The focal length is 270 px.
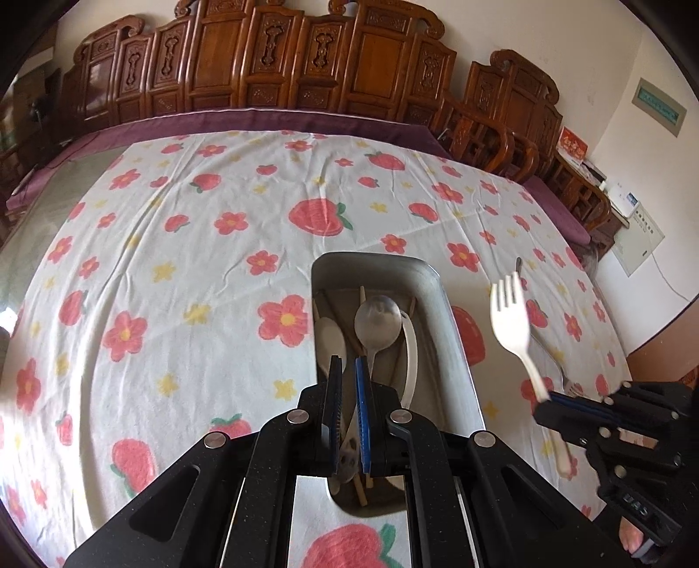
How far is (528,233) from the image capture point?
0.469 meters

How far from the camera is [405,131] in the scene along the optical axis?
0.941m

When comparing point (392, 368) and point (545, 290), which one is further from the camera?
point (545, 290)

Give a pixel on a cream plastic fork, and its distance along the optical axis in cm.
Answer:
(509, 315), 13.0 cm

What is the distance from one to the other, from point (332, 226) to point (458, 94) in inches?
48.49

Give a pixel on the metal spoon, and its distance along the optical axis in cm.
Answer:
(378, 321), 23.6 cm

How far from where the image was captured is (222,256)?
27.3 centimetres

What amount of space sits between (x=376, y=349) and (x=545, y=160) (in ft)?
5.542

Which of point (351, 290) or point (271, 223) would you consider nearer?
point (351, 290)

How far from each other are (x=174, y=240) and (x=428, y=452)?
13.11 inches

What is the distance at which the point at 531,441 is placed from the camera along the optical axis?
0.703 ft

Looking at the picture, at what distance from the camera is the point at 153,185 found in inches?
12.70

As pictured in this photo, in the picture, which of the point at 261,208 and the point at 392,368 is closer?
the point at 392,368

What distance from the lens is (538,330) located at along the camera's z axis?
1.019 feet

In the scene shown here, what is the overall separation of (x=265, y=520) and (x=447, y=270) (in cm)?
33.7

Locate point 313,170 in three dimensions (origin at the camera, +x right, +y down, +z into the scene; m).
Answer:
(-0.059, -0.209, 0.407)

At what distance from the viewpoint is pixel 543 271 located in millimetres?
401

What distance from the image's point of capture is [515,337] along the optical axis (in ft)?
0.414

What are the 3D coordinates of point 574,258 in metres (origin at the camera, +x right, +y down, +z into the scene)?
(0.553, -0.096, 0.483)

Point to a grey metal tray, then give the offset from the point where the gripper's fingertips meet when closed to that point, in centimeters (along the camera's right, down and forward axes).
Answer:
[455,332], offset (9.0, -0.5, 8.3)
